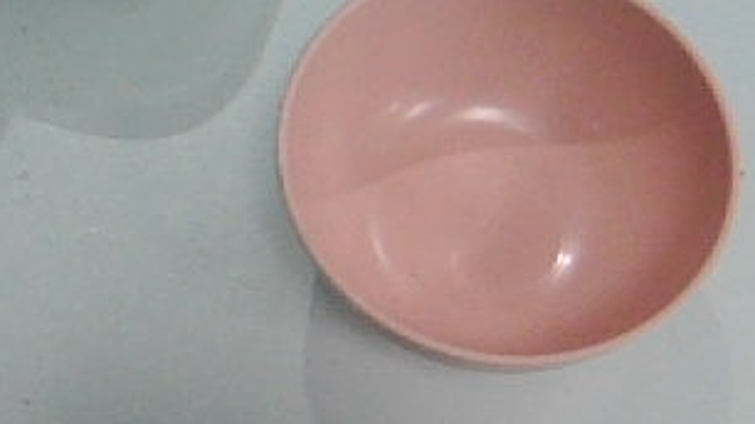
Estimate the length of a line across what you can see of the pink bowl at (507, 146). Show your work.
True size: about 13.3 cm
Edge pixels: (350, 2), (660, 312)
Size in pixels = sqrt((660 - 350)^2 + (312 - 2)^2) = 438 px
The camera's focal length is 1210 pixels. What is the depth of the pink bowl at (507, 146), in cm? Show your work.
Depth = focal length * true size / size in pixels = 1210 * 13.3 / 438 = 36.7 cm
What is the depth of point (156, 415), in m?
0.380
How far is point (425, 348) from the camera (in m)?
0.337
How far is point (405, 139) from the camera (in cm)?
40.2
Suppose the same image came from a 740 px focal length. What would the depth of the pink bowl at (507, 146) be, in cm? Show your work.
Depth = focal length * true size / size in pixels = 740 * 13.3 / 438 = 22.5 cm
